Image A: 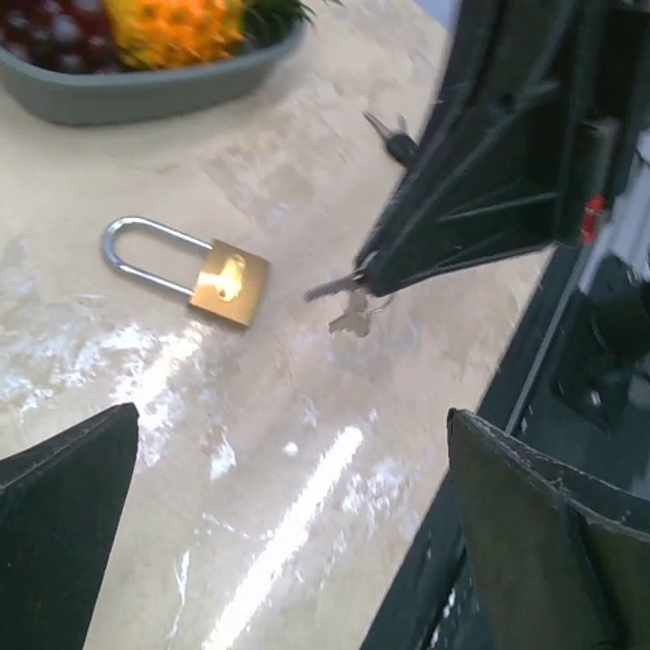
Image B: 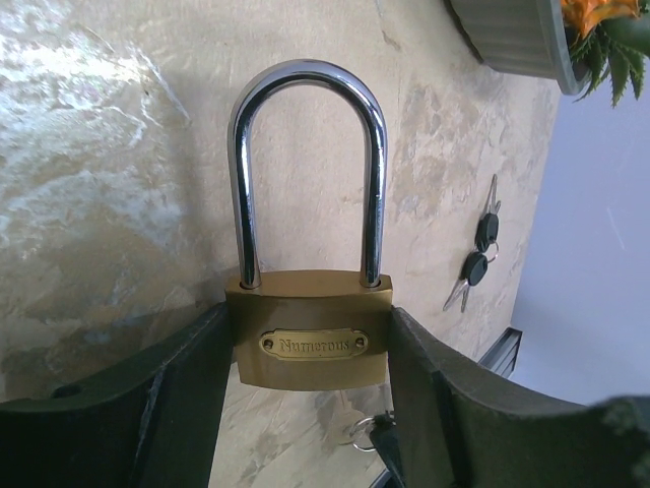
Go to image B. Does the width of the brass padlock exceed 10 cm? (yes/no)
No
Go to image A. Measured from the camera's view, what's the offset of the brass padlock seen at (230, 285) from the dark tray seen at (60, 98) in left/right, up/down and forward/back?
Right by 11.0 cm / down by 12.2 cm / forward by 2.7 cm
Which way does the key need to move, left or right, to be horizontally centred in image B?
Left
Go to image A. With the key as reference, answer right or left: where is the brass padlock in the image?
Left
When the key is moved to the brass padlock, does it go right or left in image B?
Left
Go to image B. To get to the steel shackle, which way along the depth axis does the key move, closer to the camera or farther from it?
Closer
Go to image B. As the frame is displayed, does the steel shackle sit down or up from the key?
Up
